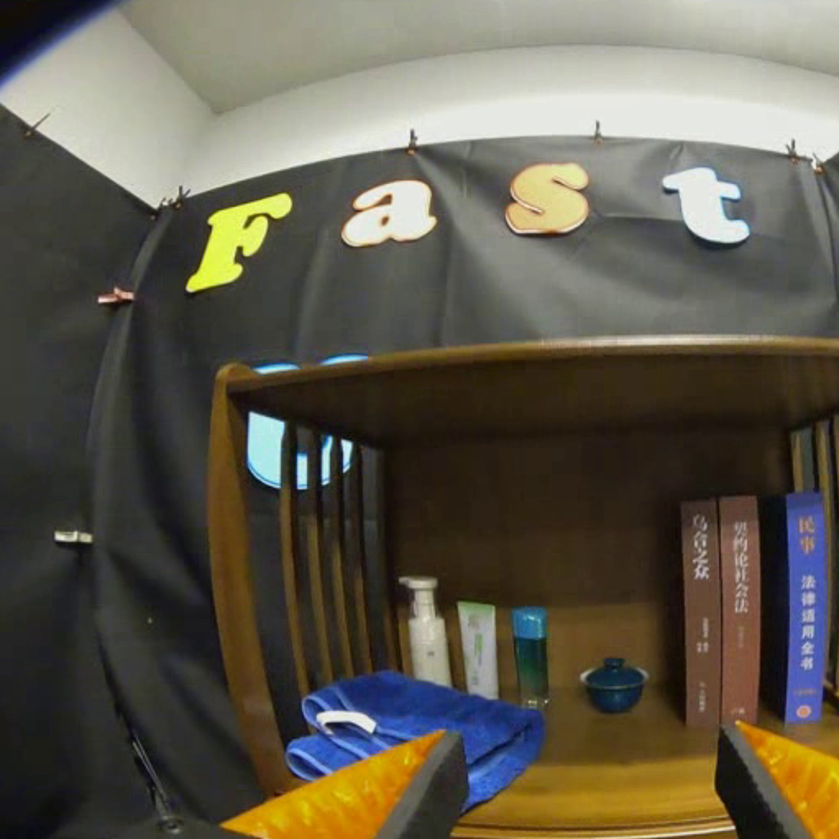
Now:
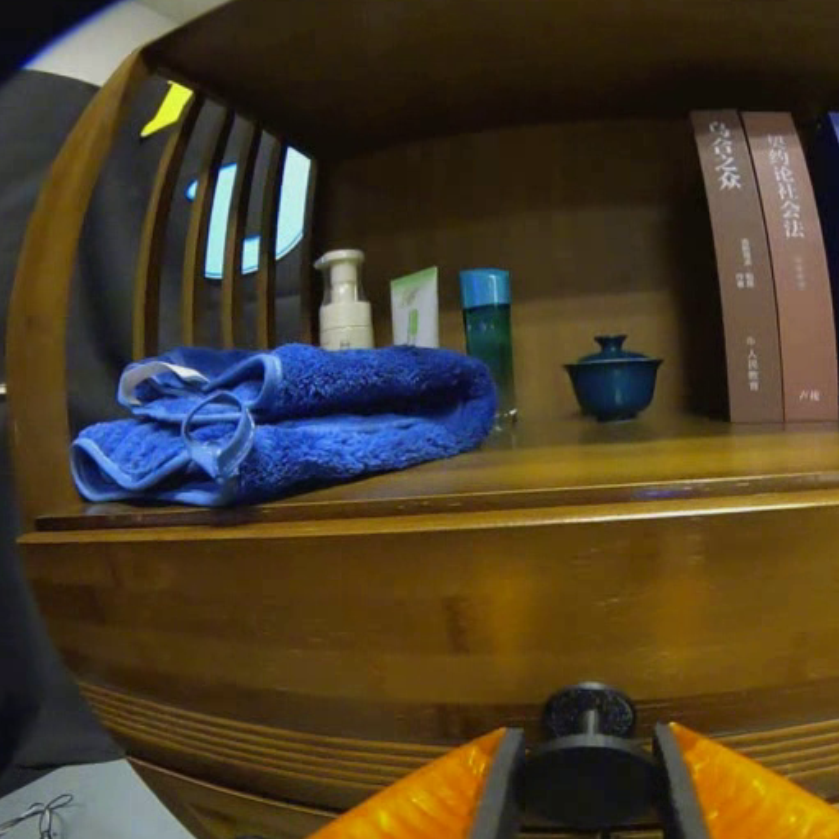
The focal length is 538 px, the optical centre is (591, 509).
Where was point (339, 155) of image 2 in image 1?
[399, 446]
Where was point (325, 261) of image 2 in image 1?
[410, 585]
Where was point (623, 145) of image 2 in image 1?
[629, 469]
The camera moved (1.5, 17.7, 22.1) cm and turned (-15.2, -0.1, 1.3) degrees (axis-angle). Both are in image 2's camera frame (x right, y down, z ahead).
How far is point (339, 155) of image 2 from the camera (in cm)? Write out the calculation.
In image 1: (399, 446)
Lens distortion: too large to triangulate
Estimated depth ≈ 39.8 cm
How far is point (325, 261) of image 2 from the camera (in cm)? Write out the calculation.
In image 1: (410, 585)
Lens distortion: too large to triangulate
Estimated depth ≈ 34.7 cm
